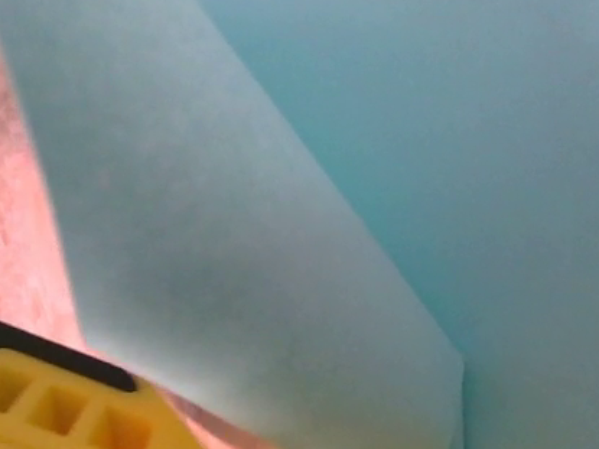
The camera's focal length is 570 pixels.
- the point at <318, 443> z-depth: 2.9 inches
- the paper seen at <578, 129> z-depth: 2.7 inches
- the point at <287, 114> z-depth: 4.3 inches
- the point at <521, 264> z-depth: 2.9 inches
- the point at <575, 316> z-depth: 2.7 inches
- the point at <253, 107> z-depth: 2.4 inches
